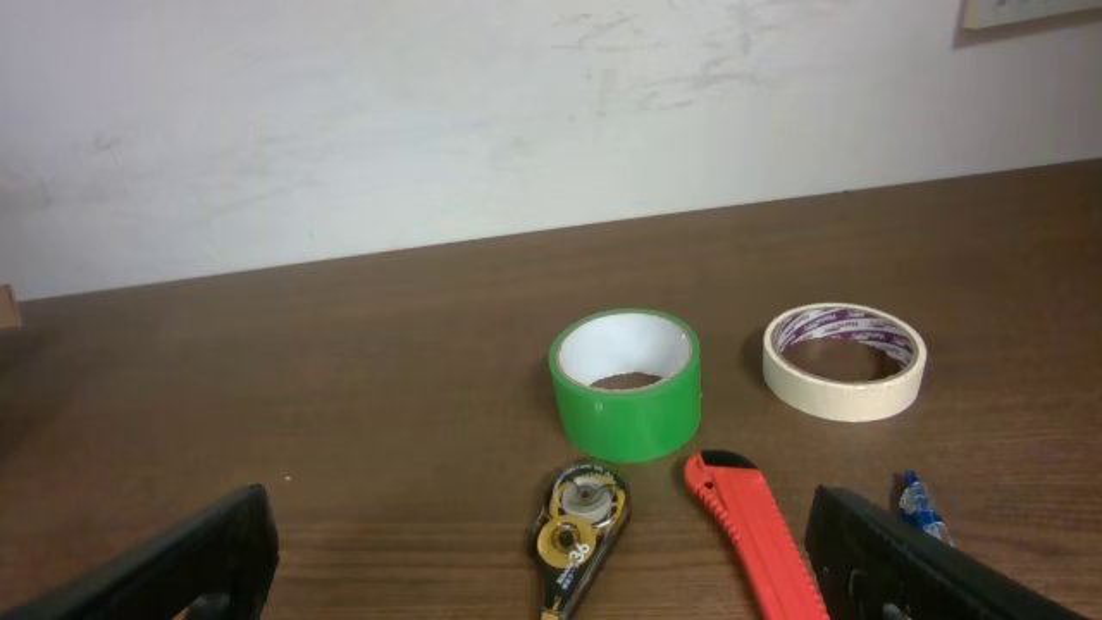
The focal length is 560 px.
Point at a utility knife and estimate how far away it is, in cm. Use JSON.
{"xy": [756, 551], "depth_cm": 25.1}
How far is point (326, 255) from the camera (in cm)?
66.7
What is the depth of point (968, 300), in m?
0.397
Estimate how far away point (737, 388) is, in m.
0.361
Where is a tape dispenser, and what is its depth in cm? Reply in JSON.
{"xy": [577, 538], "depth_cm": 27.2}
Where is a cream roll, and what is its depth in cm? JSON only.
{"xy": [846, 359], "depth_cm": 36.5}
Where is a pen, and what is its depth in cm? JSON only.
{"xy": [916, 505], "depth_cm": 26.1}
